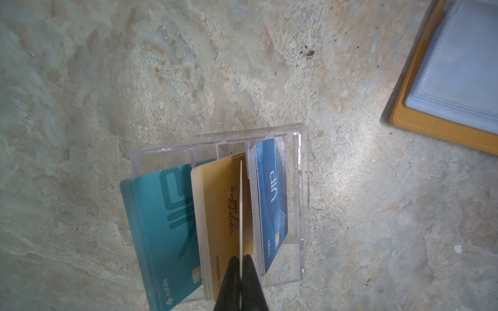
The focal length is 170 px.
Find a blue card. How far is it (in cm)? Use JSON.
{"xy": [158, 199], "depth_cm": 10.3}
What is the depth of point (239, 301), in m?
0.067
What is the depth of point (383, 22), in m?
0.130
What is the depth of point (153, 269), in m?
0.105
